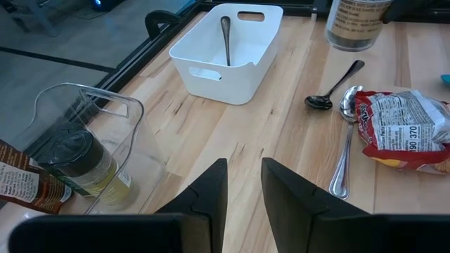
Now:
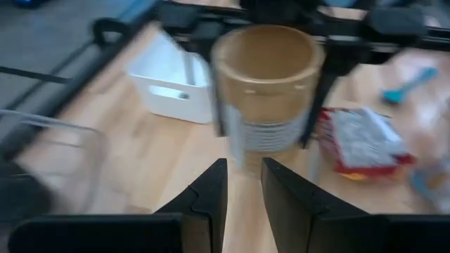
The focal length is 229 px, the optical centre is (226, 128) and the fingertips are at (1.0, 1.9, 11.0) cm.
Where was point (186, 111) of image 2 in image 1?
[221, 92]
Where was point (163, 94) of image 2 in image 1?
[201, 75]
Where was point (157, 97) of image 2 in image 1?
[195, 78]
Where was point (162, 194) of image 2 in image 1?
[193, 166]
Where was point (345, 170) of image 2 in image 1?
[380, 155]
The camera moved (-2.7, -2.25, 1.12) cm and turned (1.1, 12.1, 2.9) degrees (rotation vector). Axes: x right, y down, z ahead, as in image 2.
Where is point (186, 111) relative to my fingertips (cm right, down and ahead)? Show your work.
Same point in image 1: (221, 92)
Lens distortion: small
With the camera's turn undone = (221, 92) rotated by (-1.1, -12.1, -2.9) degrees = (170, 97)
Shift in x = 170 − 186 = -16 px
Pixels from centre = 170 − 226 = -56 px
Depth = (focal length × move right − pixels from centre × move ahead) ÷ shift = (229 × (-2.7) − (-56) × 1.12) ÷ (-16) = (-618.3 − (-62.72)) ÷ (-16) = -555.58 ÷ (-16) = 34.7 cm
Right of the camera = (x − centre x) × depth ÷ focal length = (186 − 226) × 34.7 ÷ 229 = -6.1 cm
Down from the camera = (y − centre y) × depth ÷ focal length = (111 − 128) × 34.7 ÷ 229 = -2.6 cm
Offset = (right, down, depth) − fingertips = (-6.1, -2.6, 34.7) − (1.0, 1.9, 11.0) = (-7.1, -4.5, 23.7) cm
Between the fingers? no
